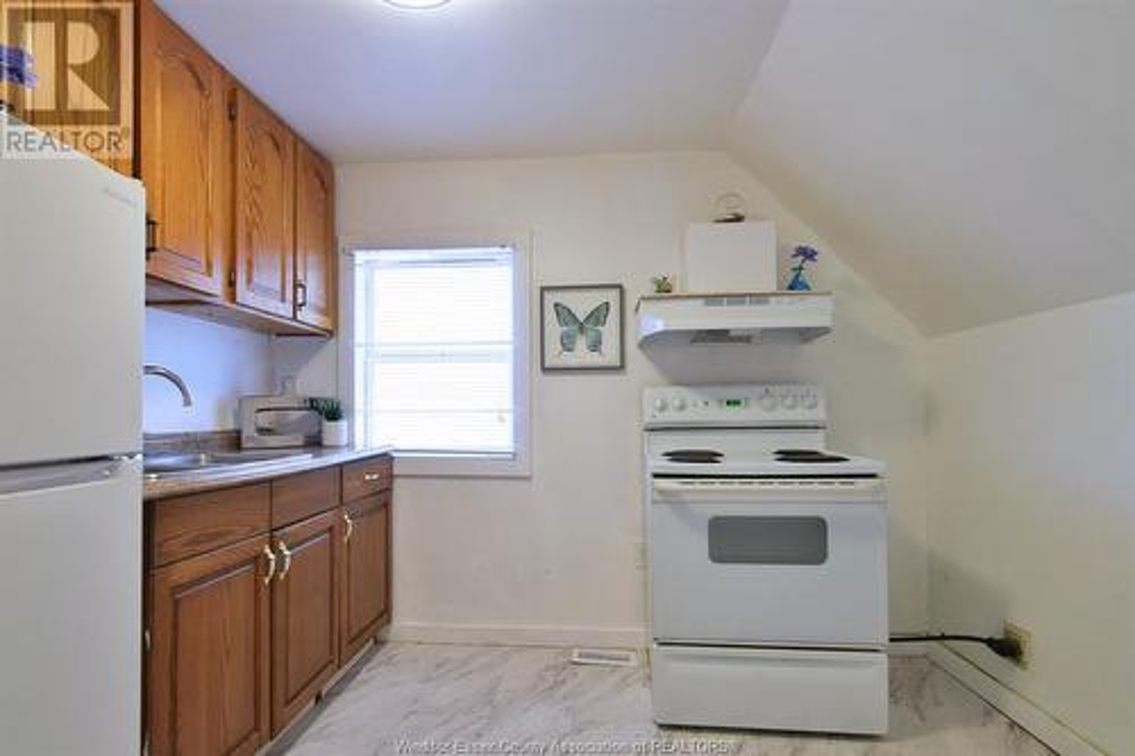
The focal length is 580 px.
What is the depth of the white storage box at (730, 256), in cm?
220.7
